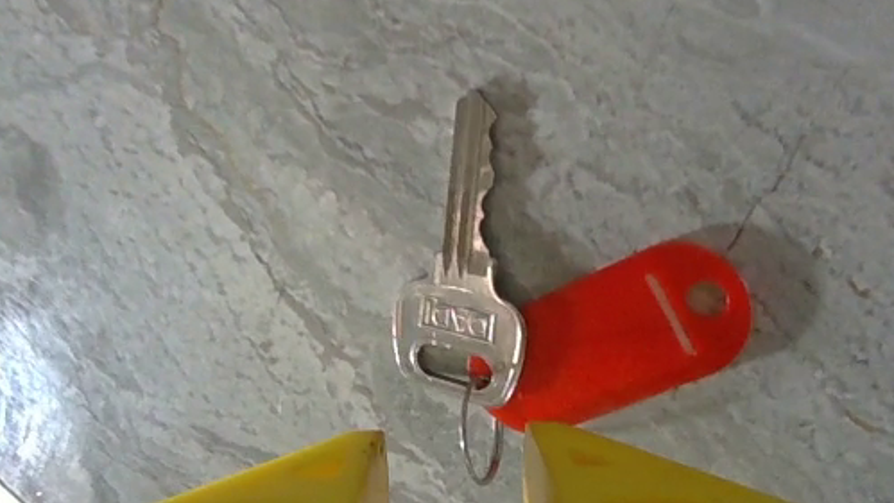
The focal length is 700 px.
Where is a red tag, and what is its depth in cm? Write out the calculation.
Pixel: (654, 321)
Edges: (522, 373), (743, 285)
Apparent size = sqrt((743 - 522)^2 + (373 - 285)^2) = 238 px
Physical size: about 3.8 cm
Distance from the camera = focal length * physical size / apparent size = 700 * 3.8 / 238 = 11.2 cm
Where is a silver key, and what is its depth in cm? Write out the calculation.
Pixel: (452, 319)
Edges: (458, 104), (458, 391)
Apparent size = 391 - 104 = 287 px
Physical size: about 5.0 cm
Distance from the camera = focal length * physical size / apparent size = 700 * 5.0 / 287 = 12.2 cm
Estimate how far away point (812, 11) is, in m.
0.098
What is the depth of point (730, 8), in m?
0.102
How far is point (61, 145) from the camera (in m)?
0.150
